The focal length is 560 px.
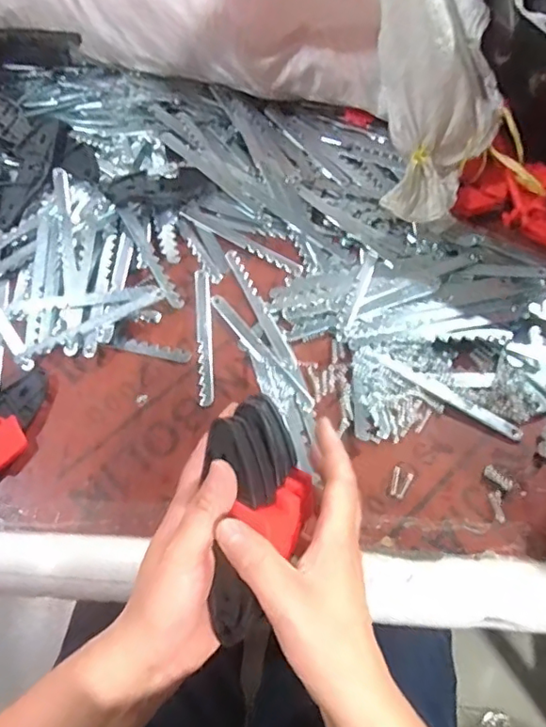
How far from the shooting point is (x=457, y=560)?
419 millimetres

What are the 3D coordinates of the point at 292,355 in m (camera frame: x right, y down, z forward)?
(0.017, -0.007, 0.504)

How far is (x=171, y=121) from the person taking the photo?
24.97 inches

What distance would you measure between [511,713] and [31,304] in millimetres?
1006

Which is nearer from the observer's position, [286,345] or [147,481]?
[147,481]

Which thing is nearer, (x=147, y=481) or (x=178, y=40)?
(x=147, y=481)

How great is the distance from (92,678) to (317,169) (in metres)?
0.510

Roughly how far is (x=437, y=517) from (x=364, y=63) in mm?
472

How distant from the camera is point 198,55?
605 mm

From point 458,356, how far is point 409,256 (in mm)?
112

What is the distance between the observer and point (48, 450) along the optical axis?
463 millimetres

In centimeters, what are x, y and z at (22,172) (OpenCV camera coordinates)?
(-26.3, -20.1, 57.4)

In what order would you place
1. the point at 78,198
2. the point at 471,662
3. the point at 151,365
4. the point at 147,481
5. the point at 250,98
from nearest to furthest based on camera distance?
the point at 147,481
the point at 151,365
the point at 78,198
the point at 250,98
the point at 471,662

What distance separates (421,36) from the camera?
1.650ft

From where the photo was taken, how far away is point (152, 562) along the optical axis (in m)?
0.317

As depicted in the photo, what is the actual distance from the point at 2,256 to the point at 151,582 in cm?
39.2

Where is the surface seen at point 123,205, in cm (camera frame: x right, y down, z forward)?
(-15.2, -16.1, 56.2)

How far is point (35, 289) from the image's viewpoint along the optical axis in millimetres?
530

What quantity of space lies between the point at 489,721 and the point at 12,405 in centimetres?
95.3

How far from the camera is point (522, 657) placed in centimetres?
100.0

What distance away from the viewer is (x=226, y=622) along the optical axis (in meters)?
0.325

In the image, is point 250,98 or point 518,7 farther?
point 250,98

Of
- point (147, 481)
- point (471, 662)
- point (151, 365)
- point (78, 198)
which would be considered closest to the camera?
point (147, 481)
